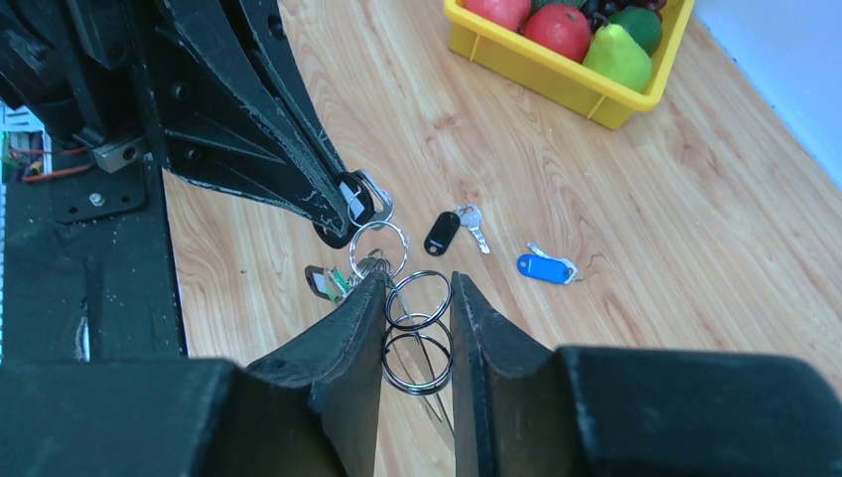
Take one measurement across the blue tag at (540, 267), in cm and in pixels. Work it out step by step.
Real size ≈ 4.9 cm
Edge pixels: (518, 262), (569, 275)
Size in pixels = √((569 − 518)² + (275 − 262)²) = 53 px
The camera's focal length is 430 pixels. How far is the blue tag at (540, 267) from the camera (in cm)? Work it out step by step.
Distance from the camera = focal length × real size / size in pixels = 430 × 4.9 / 53 = 39.8 cm
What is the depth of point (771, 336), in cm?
40.0
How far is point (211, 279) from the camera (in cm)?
35.6
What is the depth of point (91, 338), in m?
0.321
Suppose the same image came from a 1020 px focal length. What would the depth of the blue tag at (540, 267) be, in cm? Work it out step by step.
Distance from the camera = focal length × real size / size in pixels = 1020 × 4.9 / 53 = 94.3 cm
